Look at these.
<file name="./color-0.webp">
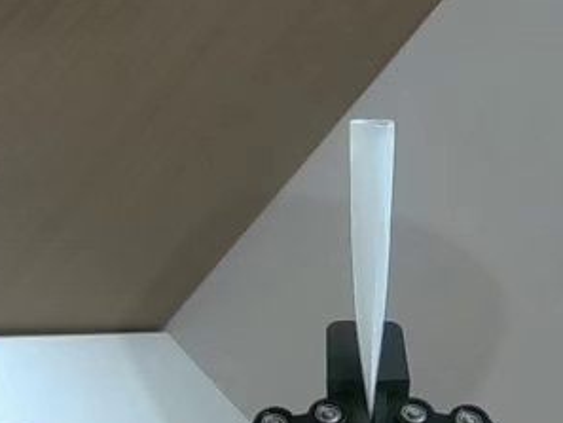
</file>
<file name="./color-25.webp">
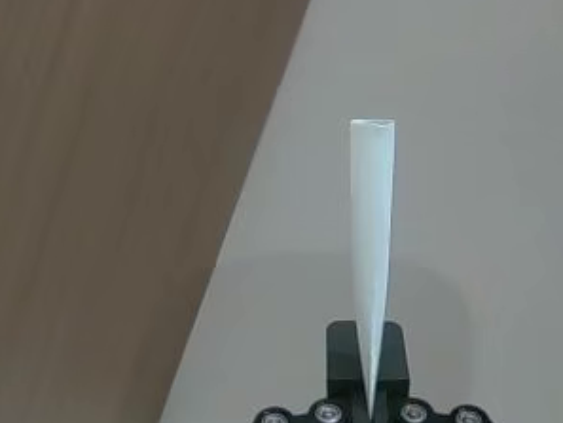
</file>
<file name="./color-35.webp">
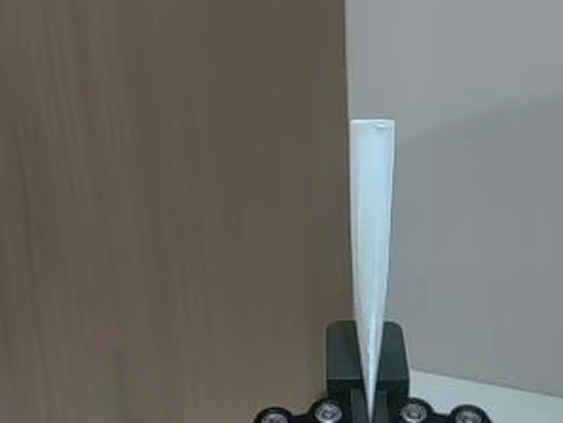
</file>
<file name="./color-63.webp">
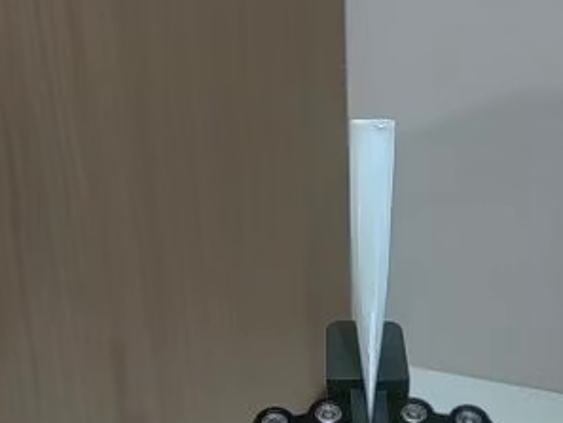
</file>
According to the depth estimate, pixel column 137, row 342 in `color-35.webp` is 418 millimetres from the camera.
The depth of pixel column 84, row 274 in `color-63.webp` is 353 millimetres.
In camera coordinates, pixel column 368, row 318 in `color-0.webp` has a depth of 166 millimetres.
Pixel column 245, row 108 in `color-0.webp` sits 595 millimetres from the camera.
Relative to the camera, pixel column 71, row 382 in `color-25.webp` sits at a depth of 581 millimetres.
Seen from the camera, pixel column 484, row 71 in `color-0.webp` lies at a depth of 650 millimetres.
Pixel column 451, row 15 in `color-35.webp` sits 580 millimetres from the camera.
